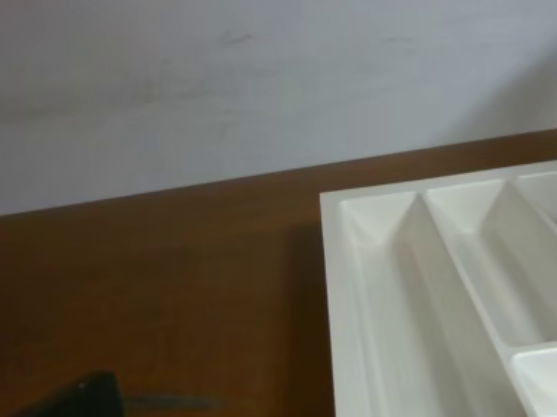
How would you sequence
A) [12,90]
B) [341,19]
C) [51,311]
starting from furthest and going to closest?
[12,90]
[341,19]
[51,311]

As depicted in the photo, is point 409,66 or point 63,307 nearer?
point 63,307

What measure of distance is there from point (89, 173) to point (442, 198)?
43.8 centimetres

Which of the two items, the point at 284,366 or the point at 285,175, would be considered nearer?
the point at 284,366

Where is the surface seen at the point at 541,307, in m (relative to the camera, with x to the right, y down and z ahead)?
(0.189, 0.071, 0.314)

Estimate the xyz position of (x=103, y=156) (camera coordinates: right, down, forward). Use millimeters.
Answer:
(-211, -64, 619)

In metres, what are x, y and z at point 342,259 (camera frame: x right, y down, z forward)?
(0.046, 0.036, 0.335)

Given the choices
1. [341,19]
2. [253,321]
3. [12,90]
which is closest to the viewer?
[253,321]

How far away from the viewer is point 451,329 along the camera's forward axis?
311 millimetres

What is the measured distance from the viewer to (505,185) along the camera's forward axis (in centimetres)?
40.1

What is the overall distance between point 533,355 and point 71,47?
556 millimetres

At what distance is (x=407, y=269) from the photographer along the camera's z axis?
15.33 inches

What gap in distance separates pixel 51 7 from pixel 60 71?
0.218ft

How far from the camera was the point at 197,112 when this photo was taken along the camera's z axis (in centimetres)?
59.4

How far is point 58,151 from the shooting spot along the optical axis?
61.7 cm

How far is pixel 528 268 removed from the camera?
34.6 cm

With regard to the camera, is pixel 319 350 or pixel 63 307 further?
pixel 63 307

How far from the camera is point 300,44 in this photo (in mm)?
557

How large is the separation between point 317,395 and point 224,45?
41.3cm

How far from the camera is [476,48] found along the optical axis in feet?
1.804

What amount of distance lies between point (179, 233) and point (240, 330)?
182 mm

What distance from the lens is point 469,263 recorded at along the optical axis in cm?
37.8

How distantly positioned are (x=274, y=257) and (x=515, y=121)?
1.240ft
